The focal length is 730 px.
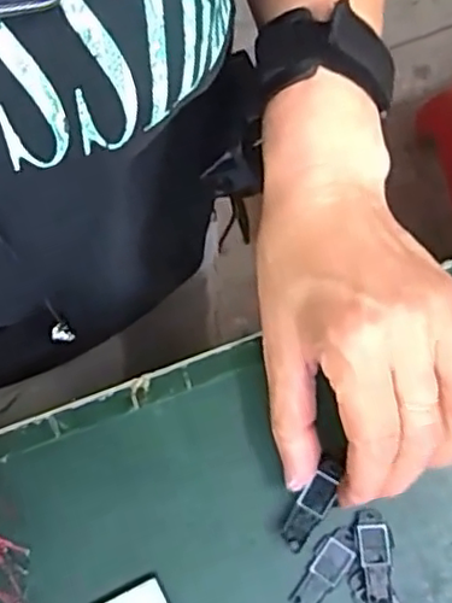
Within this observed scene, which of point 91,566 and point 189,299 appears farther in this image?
point 189,299

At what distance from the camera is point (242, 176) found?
13.91 inches

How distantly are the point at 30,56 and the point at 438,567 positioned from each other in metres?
0.260

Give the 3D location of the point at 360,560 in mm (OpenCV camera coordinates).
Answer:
(58, 111, 310)

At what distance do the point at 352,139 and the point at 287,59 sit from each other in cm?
4.4

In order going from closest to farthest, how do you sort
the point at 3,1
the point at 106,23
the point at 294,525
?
the point at 3,1
the point at 106,23
the point at 294,525

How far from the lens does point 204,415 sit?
32.8 cm

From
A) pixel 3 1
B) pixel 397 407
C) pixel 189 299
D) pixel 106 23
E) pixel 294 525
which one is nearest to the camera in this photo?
pixel 3 1

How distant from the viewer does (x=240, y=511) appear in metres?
0.317

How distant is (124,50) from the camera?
0.638ft

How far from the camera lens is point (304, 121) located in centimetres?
31.6

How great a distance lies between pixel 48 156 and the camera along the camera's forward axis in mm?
206

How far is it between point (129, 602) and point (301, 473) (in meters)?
0.092

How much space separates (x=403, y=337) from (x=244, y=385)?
8.6 centimetres

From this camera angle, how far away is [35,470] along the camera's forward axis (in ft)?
1.052

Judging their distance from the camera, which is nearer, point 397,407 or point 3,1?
point 3,1

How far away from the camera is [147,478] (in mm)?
320

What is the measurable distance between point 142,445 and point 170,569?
5.5cm

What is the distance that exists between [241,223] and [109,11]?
0.337m

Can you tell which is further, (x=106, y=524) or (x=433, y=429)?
(x=106, y=524)

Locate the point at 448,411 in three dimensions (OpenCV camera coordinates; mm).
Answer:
(85, 42, 282)

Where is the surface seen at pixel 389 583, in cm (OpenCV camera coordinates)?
(7.0, 12.1, 30.9)

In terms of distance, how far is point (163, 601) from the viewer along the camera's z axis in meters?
0.303
